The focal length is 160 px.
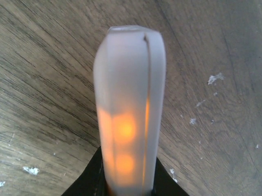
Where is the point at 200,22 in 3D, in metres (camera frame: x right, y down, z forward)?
(0.054, -0.059, 0.123)

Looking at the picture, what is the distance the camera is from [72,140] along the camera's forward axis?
103mm

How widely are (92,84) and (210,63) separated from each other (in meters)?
0.106

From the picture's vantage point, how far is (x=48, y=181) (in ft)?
0.341

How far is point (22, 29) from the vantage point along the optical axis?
0.075m

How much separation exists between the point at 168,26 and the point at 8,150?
4.94 inches

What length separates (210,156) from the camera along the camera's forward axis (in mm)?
189

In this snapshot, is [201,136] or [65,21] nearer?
[65,21]

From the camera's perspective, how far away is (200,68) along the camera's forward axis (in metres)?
0.138

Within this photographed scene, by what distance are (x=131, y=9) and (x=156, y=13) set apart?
0.018 metres

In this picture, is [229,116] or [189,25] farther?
[229,116]

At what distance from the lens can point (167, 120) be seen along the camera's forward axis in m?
0.138

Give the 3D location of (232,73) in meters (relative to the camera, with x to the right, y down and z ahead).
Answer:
(0.104, -0.024, 0.161)

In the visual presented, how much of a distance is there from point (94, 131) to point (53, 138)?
0.025 metres

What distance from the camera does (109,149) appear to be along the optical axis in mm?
51

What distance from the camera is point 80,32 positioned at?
87 mm

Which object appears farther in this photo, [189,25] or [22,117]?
[189,25]

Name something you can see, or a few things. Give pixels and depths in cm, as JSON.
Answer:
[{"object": "remote", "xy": [130, 102], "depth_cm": 4.5}]
